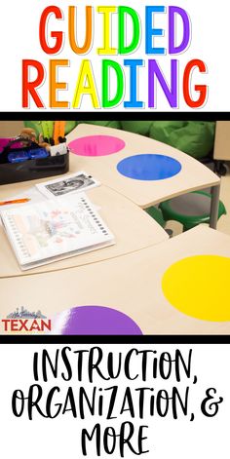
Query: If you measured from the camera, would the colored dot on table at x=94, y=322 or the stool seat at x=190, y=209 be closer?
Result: The colored dot on table, by the look of it.
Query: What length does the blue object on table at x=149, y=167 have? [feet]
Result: I'd say 0.9 ft.
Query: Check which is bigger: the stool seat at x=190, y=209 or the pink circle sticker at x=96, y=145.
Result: In real life, the stool seat.
